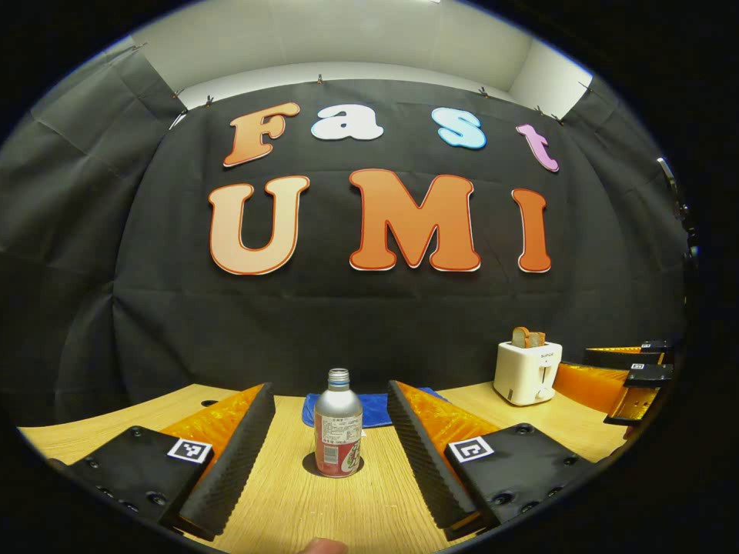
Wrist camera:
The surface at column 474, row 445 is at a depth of 0.067 meters.
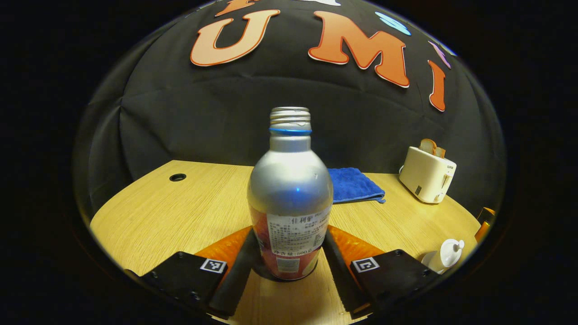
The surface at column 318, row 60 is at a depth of 0.274 meters.
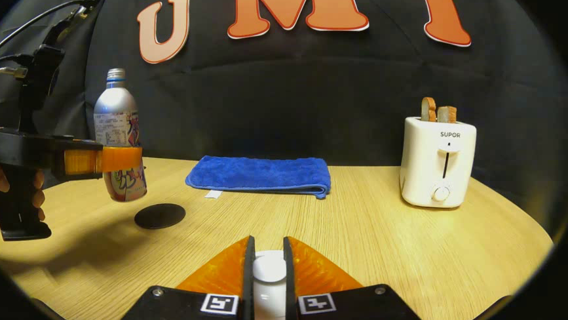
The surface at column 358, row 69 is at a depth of 0.425 meters.
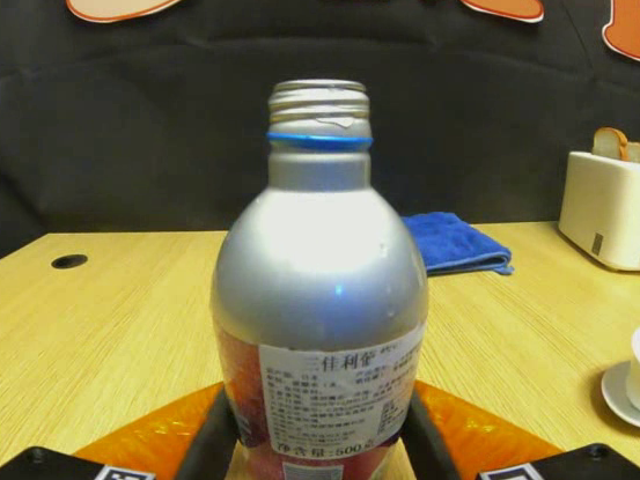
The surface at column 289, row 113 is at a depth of 0.082 meters.
